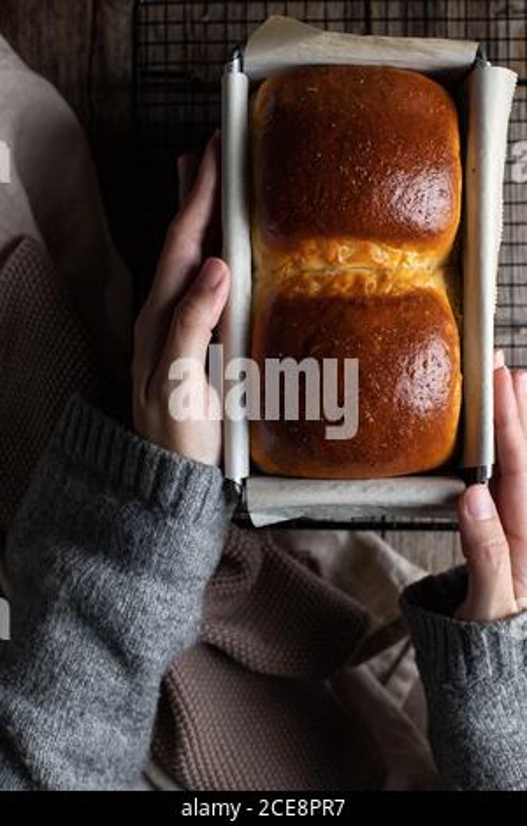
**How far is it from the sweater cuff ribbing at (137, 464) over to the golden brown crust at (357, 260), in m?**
I get 0.150 m.

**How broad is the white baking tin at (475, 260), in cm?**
12.9 cm wide.

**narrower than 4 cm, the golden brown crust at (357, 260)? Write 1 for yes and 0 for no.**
0

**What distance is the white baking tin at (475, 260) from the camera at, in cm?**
Around 72.4 cm.

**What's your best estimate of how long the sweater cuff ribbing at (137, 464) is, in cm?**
9.2 cm end to end.

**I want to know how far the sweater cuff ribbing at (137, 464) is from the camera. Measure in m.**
Its depth is about 0.756 m.

